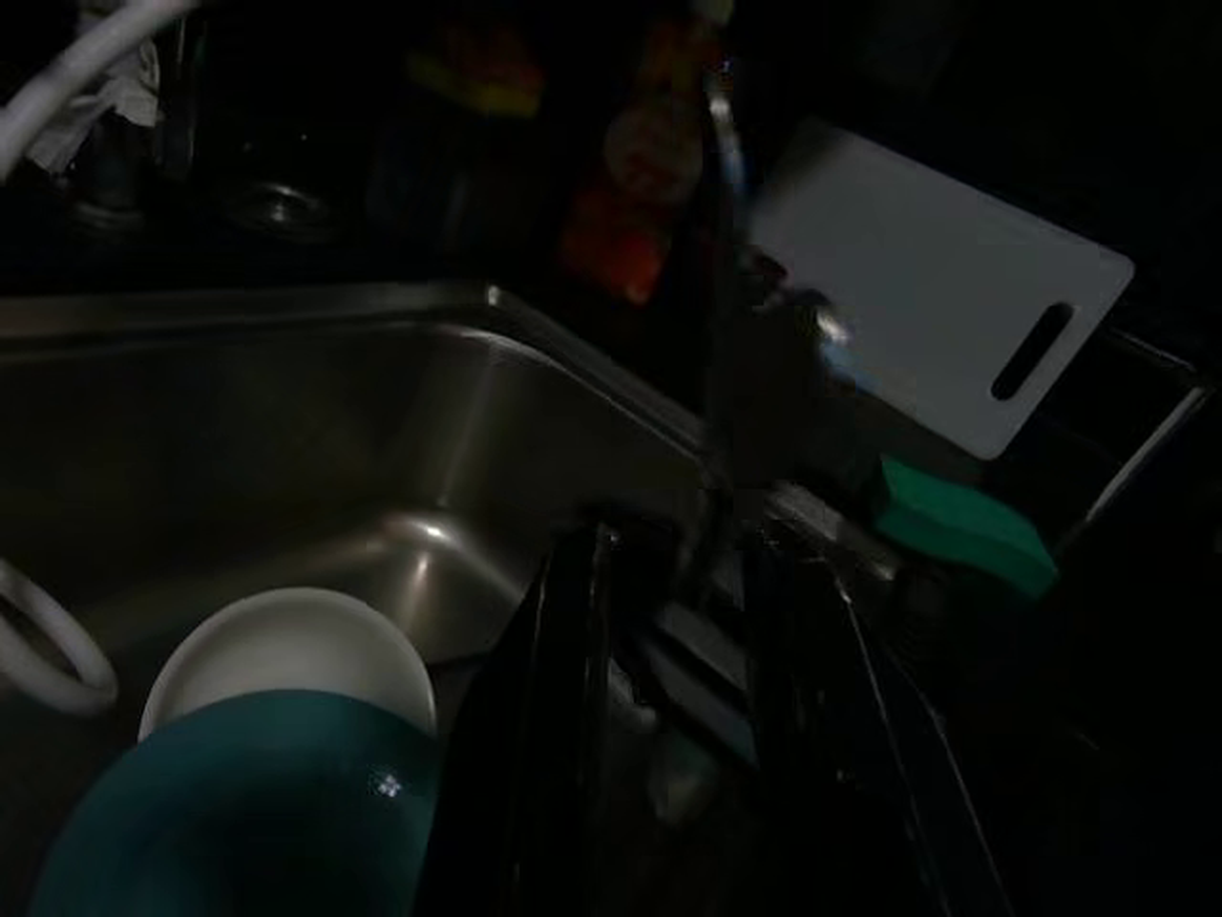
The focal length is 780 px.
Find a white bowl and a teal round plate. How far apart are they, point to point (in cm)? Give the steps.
White bowl: at (287, 658), depth ≈ 42.2 cm
Teal round plate: at (230, 805), depth ≈ 36.1 cm
Gap in the image plane ≈ 5.3 cm
Depth gap = 42.2 − 36.1 = 6.1 cm
Total distance = √(gap in the image plane² + depth gap²) = √(5.3² + 6.1²) = 8.1 cm
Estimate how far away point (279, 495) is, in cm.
49.4
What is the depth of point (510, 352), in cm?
56.2
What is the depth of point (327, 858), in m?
0.370
